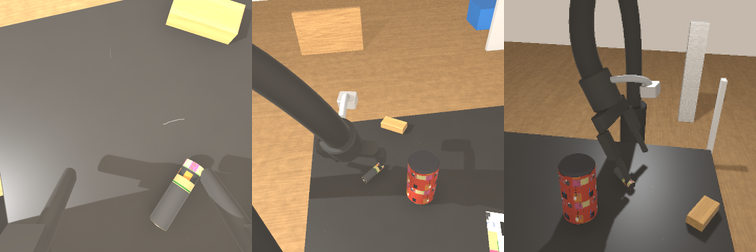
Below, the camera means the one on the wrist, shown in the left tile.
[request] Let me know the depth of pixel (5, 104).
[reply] 0.201 metres
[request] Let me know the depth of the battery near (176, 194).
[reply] 0.172 metres
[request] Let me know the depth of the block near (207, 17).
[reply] 0.196 metres
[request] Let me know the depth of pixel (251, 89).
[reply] 0.206 metres
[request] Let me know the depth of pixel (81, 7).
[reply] 1.168 metres
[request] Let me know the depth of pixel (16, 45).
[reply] 0.211 metres
